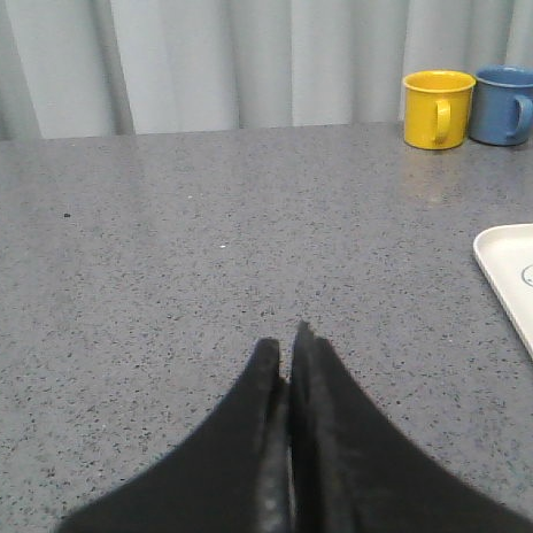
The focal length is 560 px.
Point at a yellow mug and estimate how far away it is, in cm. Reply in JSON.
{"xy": [437, 94], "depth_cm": 58.5}
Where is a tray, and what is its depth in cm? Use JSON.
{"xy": [531, 263], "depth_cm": 42.4}
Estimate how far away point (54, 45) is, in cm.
64.9
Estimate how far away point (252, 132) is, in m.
0.699
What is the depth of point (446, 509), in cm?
6.1
